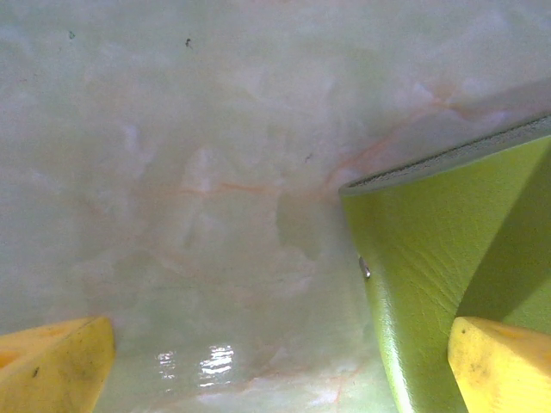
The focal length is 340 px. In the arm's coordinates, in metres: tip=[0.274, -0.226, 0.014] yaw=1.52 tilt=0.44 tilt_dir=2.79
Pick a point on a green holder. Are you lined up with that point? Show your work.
Green holder: pixel (430, 249)
Spot straight below the gripper: (277, 306)
Offset right in the picture ~ 0.035 m
Offset up in the picture ~ 0.020 m
Picture right, in the arm's axes = (cos(yaw), sin(yaw)) = (cos(1.52), sin(1.52)) = (0.051, 0.999)
Picture up, in the arm's axes = (-sin(yaw), cos(yaw)) = (-0.999, 0.051)
Move = offset right * picture right + offset up * picture up = 0.035 * (0.051, 0.999) + 0.020 * (-0.999, 0.051) = (-0.018, 0.036) m
Target = tip + move = (0.274, -0.226) + (-0.018, 0.036) = (0.256, -0.190) m
Length of the move = sqrt((-0.018)**2 + 0.036**2) = 0.040 m
Lined up (within 0.02 m)? 0.040 >= 0.02, so no
